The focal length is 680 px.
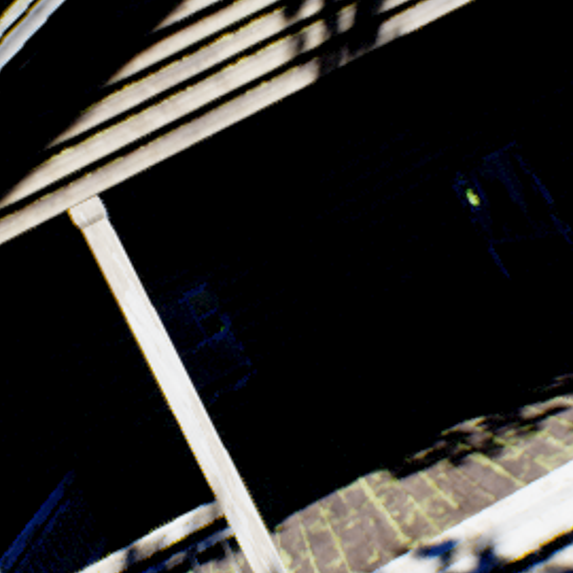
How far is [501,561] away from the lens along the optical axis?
5.00 metres

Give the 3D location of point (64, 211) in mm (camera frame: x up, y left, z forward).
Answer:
(596, 1712, 5003)

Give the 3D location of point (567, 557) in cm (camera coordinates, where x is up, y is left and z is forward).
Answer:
(-174, -183, 507)

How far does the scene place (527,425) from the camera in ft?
22.2

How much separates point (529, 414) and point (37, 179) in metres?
5.04

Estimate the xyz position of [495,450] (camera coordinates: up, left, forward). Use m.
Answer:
(-1.40, -1.81, 6.59)

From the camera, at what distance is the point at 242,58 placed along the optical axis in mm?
5126

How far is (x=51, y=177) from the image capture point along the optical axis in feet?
16.4

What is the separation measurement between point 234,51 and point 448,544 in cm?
395

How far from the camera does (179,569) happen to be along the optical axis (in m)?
7.58

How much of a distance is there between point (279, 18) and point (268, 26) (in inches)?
4.3

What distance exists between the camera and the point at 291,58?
5.17m

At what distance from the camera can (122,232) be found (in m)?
7.62

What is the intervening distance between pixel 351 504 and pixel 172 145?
3976mm

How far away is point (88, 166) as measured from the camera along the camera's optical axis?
5.01 metres

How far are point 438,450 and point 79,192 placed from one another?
4.41 metres

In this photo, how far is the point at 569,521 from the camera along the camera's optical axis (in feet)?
16.5

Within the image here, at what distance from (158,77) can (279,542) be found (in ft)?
15.0
